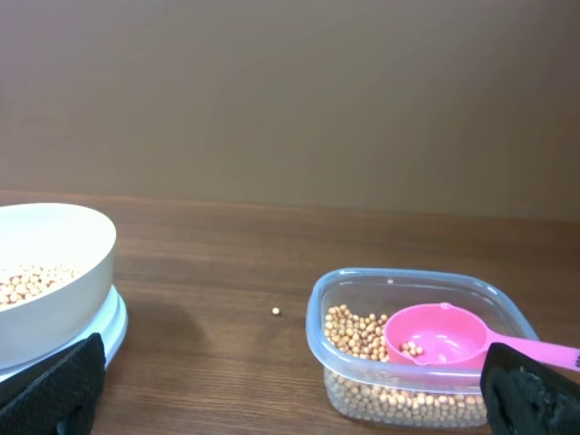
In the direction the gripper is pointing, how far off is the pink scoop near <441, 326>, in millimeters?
176
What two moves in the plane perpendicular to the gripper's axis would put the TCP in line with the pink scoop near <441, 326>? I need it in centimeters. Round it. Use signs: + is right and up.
[12, -14]
